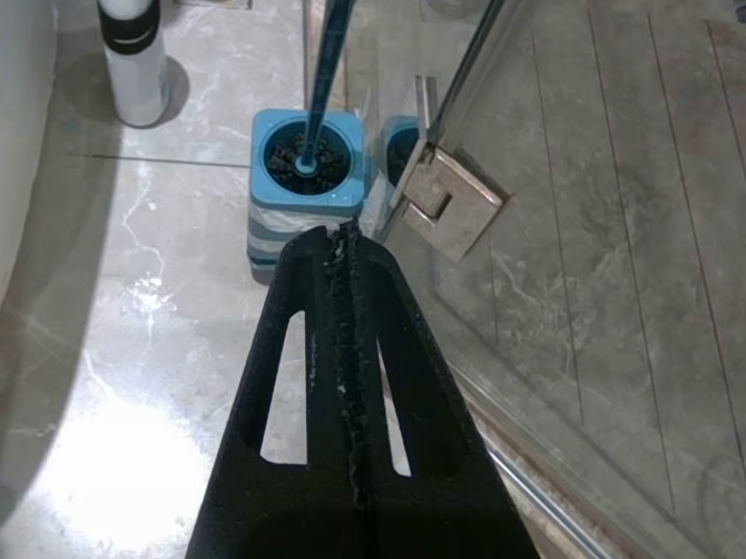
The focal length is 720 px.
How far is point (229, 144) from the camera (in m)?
0.832
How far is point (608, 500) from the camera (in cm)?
65.5
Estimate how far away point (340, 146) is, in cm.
64.1
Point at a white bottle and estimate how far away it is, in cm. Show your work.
Location: (129, 8)
Opposite edges: (98, 9), (160, 3)
Size in the image = sqrt((160 - 98)^2 + (9 - 3)^2) = 62 px
Actual size: about 5.9 cm
Depth = focal length * actual size / size in the image = 720 * 5.9 / 62 = 68.5 cm
